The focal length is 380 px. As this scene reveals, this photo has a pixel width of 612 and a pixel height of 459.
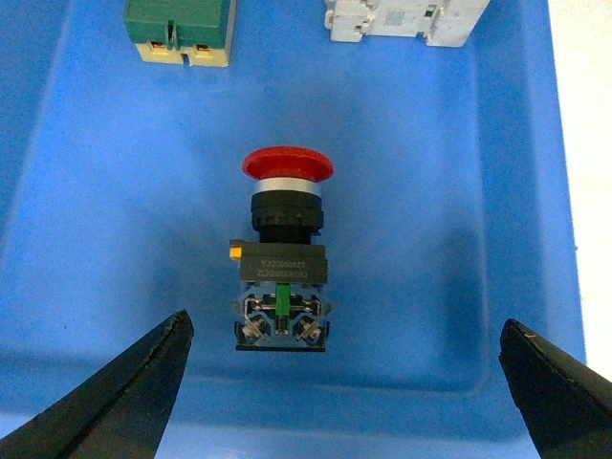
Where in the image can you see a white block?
(406, 19)

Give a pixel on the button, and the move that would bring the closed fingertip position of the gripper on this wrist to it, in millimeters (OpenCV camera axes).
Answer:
(284, 259), offset (-17, -13, 37)

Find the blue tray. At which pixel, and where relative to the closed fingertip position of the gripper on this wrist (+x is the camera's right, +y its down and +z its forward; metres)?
[97, 240], offset (-0.103, -0.019, 0.069)

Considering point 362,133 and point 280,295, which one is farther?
point 362,133

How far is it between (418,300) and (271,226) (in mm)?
77

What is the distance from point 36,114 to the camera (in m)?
0.180

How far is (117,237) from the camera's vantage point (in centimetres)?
17.1

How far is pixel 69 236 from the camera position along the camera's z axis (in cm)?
17.0

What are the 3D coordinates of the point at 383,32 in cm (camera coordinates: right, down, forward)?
(4.1, -10.8, 20.1)

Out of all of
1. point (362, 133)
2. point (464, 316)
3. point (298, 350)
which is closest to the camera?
point (298, 350)

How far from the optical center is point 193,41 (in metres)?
0.176

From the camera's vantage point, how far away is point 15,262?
16.5cm

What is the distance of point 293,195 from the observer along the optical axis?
0.143 m

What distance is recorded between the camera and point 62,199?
0.174 m

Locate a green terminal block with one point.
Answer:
[180,29]

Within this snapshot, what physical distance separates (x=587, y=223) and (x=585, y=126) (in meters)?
0.054

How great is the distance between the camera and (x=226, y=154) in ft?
0.603

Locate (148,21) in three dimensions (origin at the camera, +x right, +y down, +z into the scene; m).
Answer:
(-0.069, -0.094, 0.167)

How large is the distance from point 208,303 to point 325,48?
144 millimetres

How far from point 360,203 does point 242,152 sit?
0.062 meters

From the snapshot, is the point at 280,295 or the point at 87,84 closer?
the point at 280,295
